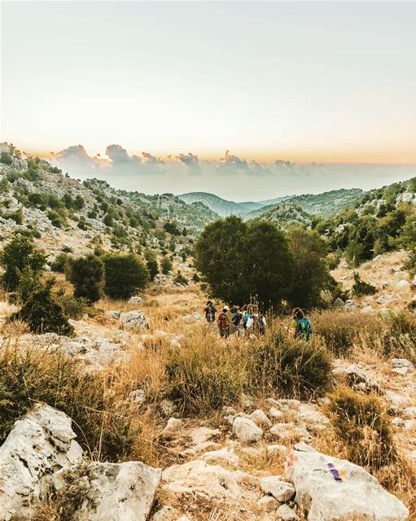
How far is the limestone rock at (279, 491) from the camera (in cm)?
268.4
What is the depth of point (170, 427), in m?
4.17
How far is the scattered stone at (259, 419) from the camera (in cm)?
417.2
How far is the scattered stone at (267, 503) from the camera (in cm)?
257.2
